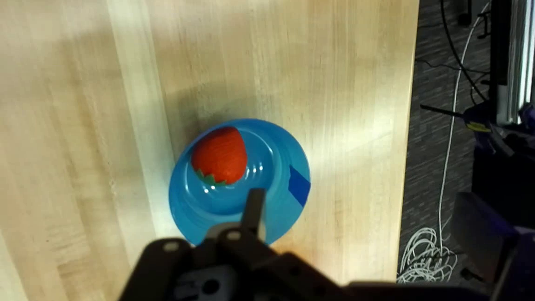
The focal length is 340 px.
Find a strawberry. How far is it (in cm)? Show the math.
Location: (219, 155)
Opposite edges: (191, 165), (245, 151)
Size in the image = sqrt((245 - 191)^2 + (165 - 151)^2) = 56 px
True size: about 4.4 cm
Distance from the camera = focal length * true size / size in the image = 340 * 4.4 / 56 = 26.7 cm
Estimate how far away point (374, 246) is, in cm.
44.0
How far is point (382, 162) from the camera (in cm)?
40.0
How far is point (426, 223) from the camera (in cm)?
215.2
